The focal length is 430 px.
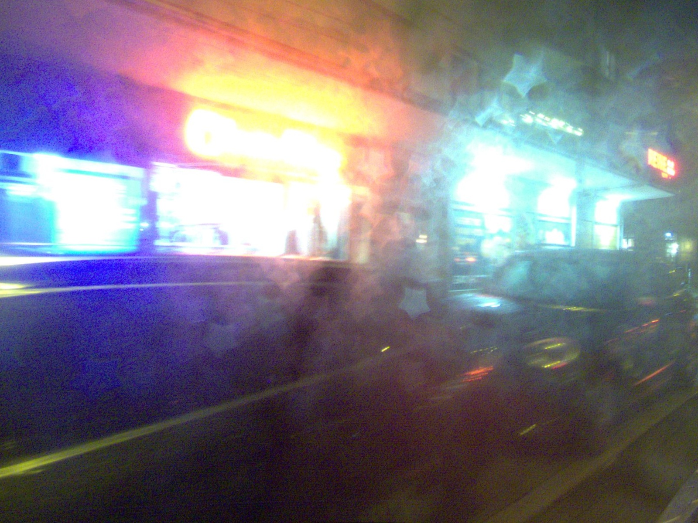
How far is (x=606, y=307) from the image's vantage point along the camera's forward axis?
376 cm

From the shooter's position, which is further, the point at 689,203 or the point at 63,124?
the point at 689,203

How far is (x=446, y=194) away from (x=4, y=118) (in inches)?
317

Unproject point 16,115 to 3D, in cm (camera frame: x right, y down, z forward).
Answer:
(-396, -168, 529)

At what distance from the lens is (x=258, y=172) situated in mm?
7658

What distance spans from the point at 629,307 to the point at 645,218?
4351cm

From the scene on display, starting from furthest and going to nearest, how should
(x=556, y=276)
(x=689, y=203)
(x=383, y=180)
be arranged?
(x=689, y=203) > (x=383, y=180) > (x=556, y=276)

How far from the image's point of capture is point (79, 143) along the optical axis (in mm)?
5666

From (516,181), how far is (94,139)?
10.2 m

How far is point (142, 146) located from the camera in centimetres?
610

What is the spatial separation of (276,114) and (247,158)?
18.1ft

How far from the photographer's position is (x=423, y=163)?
31.8 feet

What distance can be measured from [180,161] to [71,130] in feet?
4.35

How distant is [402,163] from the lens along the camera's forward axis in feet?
30.4

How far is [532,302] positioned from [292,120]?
315 cm

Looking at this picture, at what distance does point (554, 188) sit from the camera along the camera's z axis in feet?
43.8

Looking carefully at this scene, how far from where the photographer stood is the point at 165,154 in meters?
6.46

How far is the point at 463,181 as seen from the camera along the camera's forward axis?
1056 centimetres

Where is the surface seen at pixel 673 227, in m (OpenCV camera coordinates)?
(29.24, -2.93, 38.06)

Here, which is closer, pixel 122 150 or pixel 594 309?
pixel 594 309

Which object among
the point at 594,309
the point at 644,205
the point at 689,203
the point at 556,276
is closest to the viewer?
the point at 594,309

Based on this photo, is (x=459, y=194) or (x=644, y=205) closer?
(x=459, y=194)

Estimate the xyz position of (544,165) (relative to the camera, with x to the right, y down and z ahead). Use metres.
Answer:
(5.09, -2.41, 11.10)
